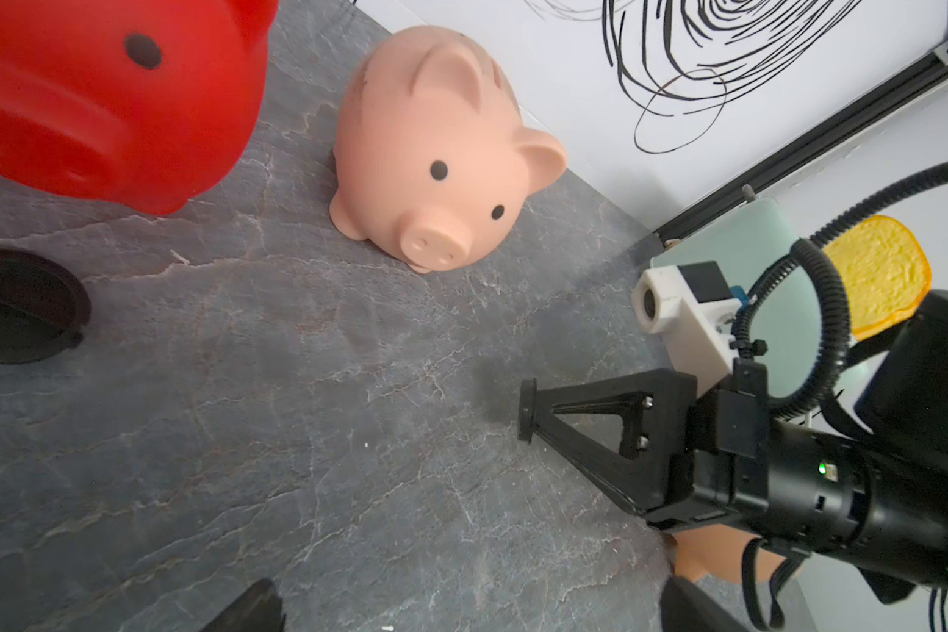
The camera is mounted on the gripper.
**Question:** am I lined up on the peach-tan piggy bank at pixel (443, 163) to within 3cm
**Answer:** No.

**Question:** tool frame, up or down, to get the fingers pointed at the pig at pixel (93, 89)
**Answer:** Go up.

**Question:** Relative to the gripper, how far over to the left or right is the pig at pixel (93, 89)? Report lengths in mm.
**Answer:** Close to 94mm left.

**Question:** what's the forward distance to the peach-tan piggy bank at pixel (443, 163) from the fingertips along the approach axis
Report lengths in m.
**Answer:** About 0.133m, forward only.

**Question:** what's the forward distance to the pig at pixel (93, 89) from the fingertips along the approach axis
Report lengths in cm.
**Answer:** 5.7cm.

